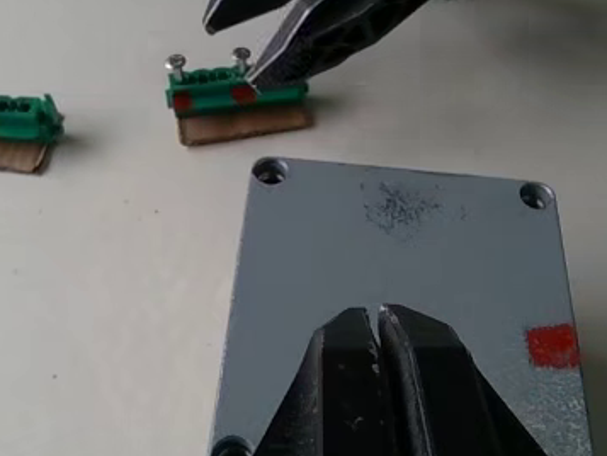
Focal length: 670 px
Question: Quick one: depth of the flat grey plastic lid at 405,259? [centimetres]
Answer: 14.6 cm, roughly.

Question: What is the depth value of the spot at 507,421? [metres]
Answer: Its depth is about 0.069 m.

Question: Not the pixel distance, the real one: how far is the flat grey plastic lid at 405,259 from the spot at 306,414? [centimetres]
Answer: About 8.2 cm, straight-line.

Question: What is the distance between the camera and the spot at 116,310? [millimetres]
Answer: Its depth is about 198 mm.

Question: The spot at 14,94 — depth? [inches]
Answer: Roughly 9.6 in from the viewpoint.

